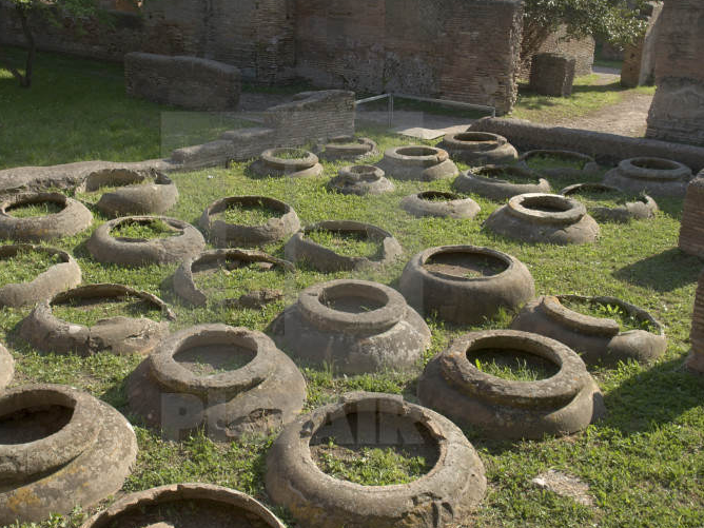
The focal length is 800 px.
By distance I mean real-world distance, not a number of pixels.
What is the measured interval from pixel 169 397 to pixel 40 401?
0.75 m

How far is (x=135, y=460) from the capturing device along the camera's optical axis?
430cm

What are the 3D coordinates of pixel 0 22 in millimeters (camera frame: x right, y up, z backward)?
(-8767, 6019, -19153)

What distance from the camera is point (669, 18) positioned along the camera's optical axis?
38.2 feet

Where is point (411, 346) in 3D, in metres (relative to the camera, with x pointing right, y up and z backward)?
(0.39, -0.55, -5.44)

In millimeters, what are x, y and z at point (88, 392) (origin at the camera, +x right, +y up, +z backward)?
(-1600, -779, -4789)

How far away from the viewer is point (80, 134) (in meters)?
11.0

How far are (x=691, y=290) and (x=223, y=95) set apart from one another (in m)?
8.24

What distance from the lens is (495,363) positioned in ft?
17.5

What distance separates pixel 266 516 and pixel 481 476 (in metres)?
1.15

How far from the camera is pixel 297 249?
6.83m

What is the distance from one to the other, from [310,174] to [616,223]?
3.42 m

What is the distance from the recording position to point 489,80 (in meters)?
13.5

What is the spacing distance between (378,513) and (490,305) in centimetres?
262

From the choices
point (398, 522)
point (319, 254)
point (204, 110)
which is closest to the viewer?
point (398, 522)

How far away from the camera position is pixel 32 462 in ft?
12.7

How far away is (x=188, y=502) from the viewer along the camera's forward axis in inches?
159

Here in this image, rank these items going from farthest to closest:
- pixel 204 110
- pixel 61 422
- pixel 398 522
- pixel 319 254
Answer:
pixel 204 110 > pixel 319 254 > pixel 61 422 > pixel 398 522

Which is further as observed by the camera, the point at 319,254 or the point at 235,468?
the point at 319,254

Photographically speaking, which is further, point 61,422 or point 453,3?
point 453,3

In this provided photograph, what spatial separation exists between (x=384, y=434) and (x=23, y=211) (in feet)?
16.3

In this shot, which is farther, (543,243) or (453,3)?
(453,3)

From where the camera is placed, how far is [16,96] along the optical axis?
1358 centimetres
